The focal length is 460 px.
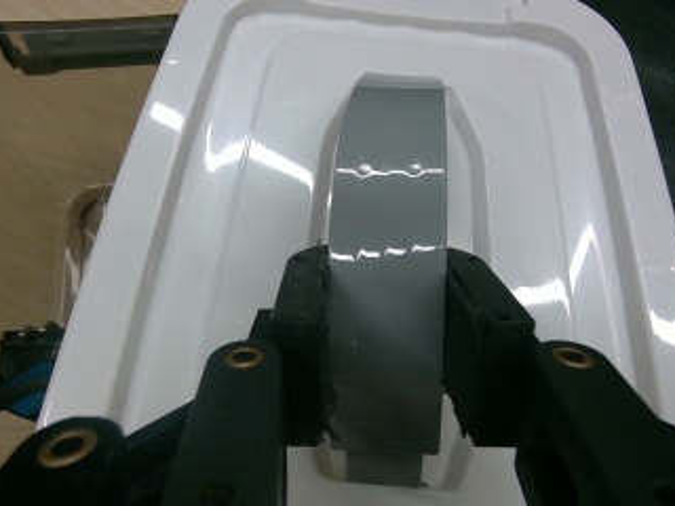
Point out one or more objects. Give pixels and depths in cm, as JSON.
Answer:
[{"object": "grey handle strip", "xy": [387, 262], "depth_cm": 8.9}]

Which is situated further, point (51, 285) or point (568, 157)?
point (51, 285)

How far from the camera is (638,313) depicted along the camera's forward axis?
0.118m

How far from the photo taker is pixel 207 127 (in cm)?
15.4

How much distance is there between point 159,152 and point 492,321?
10.9 centimetres

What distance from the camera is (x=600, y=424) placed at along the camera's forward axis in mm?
55

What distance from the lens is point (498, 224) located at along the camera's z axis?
0.143m

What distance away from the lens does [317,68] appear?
0.553ft

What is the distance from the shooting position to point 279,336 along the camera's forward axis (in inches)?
2.82

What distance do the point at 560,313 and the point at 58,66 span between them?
0.290 m

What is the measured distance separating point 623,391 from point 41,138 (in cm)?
34.8

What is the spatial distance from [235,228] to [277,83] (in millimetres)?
62

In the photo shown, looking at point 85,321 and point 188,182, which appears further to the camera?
point 188,182

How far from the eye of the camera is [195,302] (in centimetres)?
12.0

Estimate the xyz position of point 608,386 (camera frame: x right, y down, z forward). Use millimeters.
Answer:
(37, 18, 62)

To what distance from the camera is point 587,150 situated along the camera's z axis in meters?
0.157

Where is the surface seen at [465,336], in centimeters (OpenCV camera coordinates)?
(2.2, 1.4, 7.8)

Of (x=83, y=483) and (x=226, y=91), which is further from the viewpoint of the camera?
(x=226, y=91)
